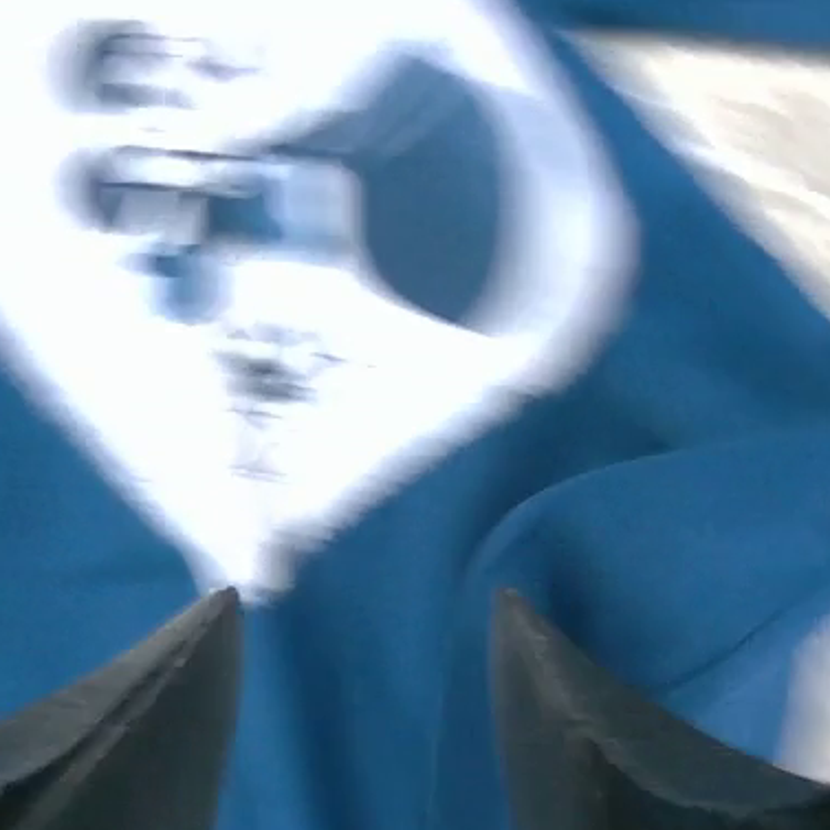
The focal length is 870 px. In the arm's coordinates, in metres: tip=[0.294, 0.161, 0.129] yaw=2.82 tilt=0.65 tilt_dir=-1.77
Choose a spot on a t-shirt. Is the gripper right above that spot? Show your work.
T-shirt: at (128, 298)
Spot straight below the gripper: (415, 478)
Gap right in the image: about -0.081 m
Gap up in the image: about 0.054 m
Image right, in the arm's axes = (cos(yaw), sin(yaw)) = (cos(2.82), sin(2.82)) = (-0.949, 0.316)
Image up, in the arm's axes = (-sin(yaw), cos(yaw)) = (-0.316, -0.949)
Move = gap right * image right + gap up * image up = -0.081 * (-0.949, 0.316) + 0.054 * (-0.316, -0.949) = (0.060, -0.077) m
Target = tip + move = (0.294, 0.161) + (0.060, -0.077) = (0.354, 0.084) m
Length of the move = sqrt(0.060^2 + (-0.077)^2) = 0.098 m
Lined up (within 0.02 m)? 0.098 >= 0.02, so no
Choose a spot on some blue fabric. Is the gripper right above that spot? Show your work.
Blue fabric: at (687, 507)
Spot straight below the gripper: (415, 478)
Gap right in the image: about 0.081 m
Gap up in the image: about -0.006 m
Image right, in the arm's axes = (cos(yaw), sin(yaw)) = (cos(2.82), sin(2.82)) = (-0.949, 0.316)
Image up, in the arm's axes = (-sin(yaw), cos(yaw)) = (-0.316, -0.949)
Move = gap right * image right + gap up * image up = 0.081 * (-0.949, 0.316) + (-0.006) * (-0.316, -0.949) = (-0.075, 0.031) m
Target = tip + move = (0.294, 0.161) + (-0.075, 0.031) = (0.219, 0.192) m
Length of the move = sqrt((-0.075)^2 + 0.031^2) = 0.081 m
Lined up (within 0.02 m)? 0.081 >= 0.02, so no
